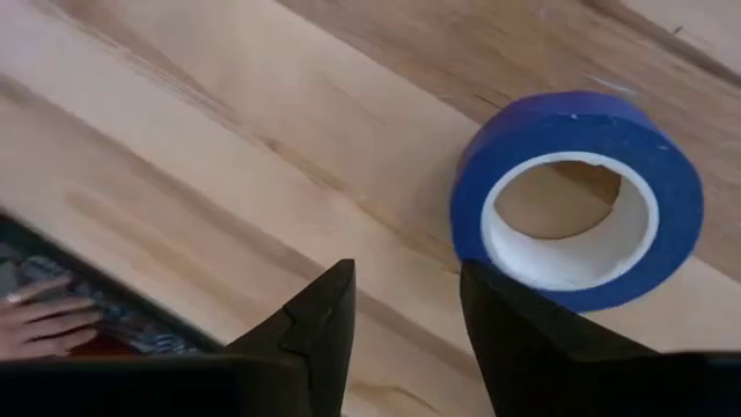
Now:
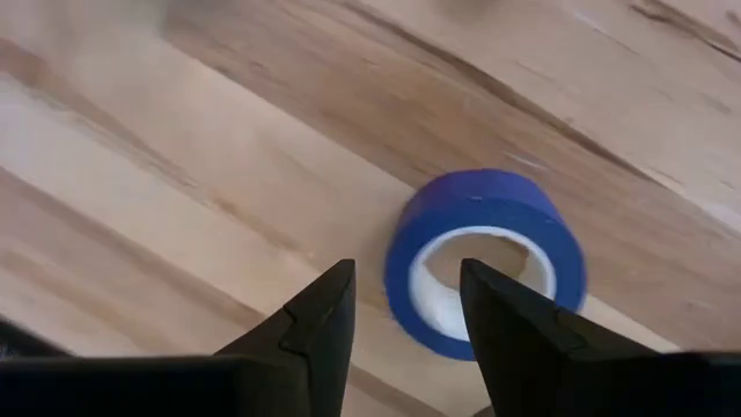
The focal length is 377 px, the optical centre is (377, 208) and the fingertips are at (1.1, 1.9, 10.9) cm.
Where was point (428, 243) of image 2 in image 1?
[503, 177]
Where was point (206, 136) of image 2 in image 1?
[252, 67]
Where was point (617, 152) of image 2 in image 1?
[739, 68]
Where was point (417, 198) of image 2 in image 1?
[483, 130]
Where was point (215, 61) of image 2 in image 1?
out of view
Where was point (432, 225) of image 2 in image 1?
[507, 155]
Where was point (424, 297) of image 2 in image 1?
[497, 243]
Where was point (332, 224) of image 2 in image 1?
[385, 163]
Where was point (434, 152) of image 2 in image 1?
[502, 77]
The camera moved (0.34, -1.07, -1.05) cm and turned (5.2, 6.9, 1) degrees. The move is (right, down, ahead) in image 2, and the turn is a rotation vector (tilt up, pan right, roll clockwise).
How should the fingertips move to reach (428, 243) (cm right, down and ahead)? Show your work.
Match in image 1: (503, 177)
Lens distortion: small
Without the rotation = (503, 177) rotated by (-5.2, -6.9, -1) degrees = (454, 210)
Disparity in y = 210 - 243 = -33 px
Pixels from centre = 210 - 208 = 2 px
Depth = (focal length · move down - pixels from centre · move ahead) / disparity = (377 · (-1.07) - 2 · (-1.05)) / (-33) = (-403.39 - (-2.1)) / (-33) = -401.29 / (-33) = 12.2 cm
Right of the camera = (x - centre x) · depth / focal length = (428 - 377) · 12.2 / 377 = 1.7 cm
Down from the camera = (y - centre y) · depth / focal length = (243 - 208) · 12.2 / 377 = 1.1 cm
From the fingertips = (right, down, depth) - fingertips = (1.7, 1.1, 12.2) - (1.1, 1.9, 10.9) = (0.6, -0.8, 1.3) cm
Is that point where the fingertips would close? maybe
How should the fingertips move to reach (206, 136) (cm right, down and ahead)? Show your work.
Match in image 1: (252, 67)
Lens distortion: small
Without the rotation = (252, 67) rotated by (-5.2, -6.9, -1) degrees = (202, 102)
Disparity in y = 102 - 136 = -34 px
Pixels from centre = 102 - 208 = -106 px
Depth = (focal length · move down - pixels from centre · move ahead) / disparity = (377 · (-1.07) - (-106) · (-1.05)) / (-34) = (-403.39 - 111.3) / (-34) = -514.69 / (-34) = 15.1 cm
Right of the camera = (x - centre x) · depth / focal length = (206 - 377) · 15.1 / 377 = -6.8 cm
Down from the camera = (y - centre y) · depth / focal length = (136 - 208) · 15.1 / 377 = -2.9 cm
From the fingertips = (right, down, depth) - fingertips = (-6.8, -2.9, 15.1) - (1.1, 1.9, 10.9) = (-7.9, -4.8, 4.2) cm
Is that point where the fingertips would close? no
